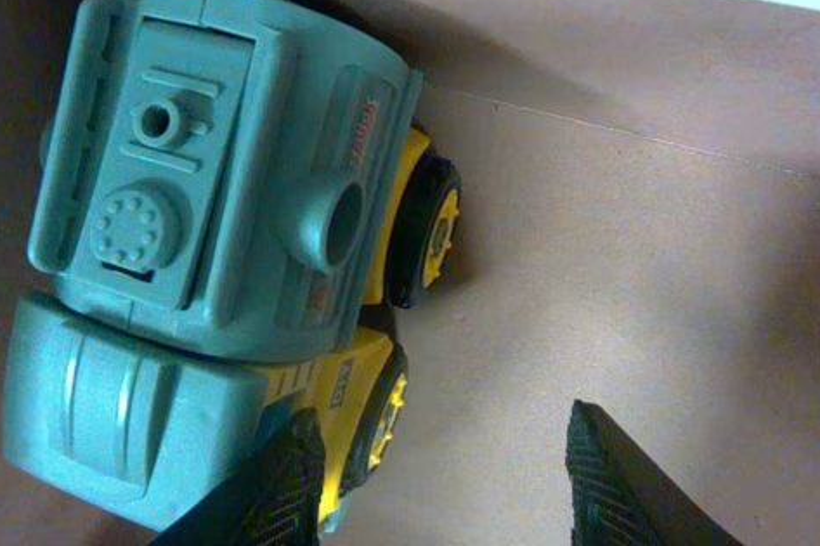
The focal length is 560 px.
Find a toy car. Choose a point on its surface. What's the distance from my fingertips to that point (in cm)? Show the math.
Where the fingertips would meet: at (428, 438), depth ≈ 9.5 cm
Toy car: at (248, 208), depth ≈ 7.3 cm
Forward = object depth - fingertip depth = 7.3 - 9.5 = -2.2 cm
Right of the fingertips ≈ -2.3 cm
Down from the fingertips ≈ -3.8 cm
Total distance = √(forward² + right² + down²) = √((-2.2)² + (-2.3)² + (-3.8)²) = 5.0 cm
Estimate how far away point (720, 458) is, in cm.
13.3
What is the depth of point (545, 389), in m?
0.139
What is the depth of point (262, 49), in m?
0.072
